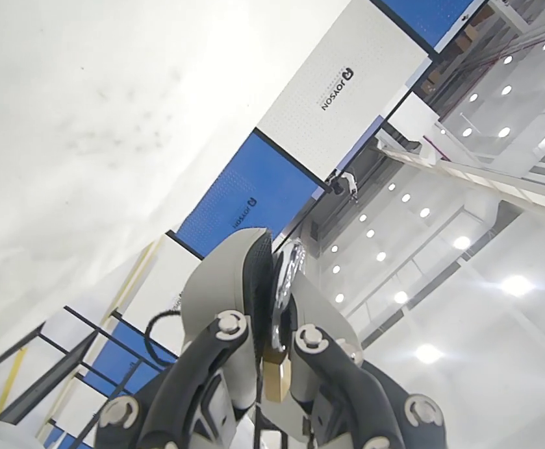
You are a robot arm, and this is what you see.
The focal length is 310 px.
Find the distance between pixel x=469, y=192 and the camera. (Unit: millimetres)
From the lens, pixel x=469, y=192 is about 10318 mm away.
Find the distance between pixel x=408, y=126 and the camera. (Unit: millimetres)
From the lens, pixel x=408, y=126 is about 11497 mm away.
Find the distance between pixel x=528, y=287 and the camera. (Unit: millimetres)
From the lens, pixel x=528, y=287 is about 7256 mm away.
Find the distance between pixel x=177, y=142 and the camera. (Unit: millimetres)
From the lens, pixel x=177, y=142 is about 286 mm away.
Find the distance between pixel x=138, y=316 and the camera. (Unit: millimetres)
From the lens, pixel x=138, y=316 is about 4421 mm away.
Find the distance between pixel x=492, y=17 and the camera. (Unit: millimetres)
From the lens, pixel x=492, y=17 is about 12397 mm away.
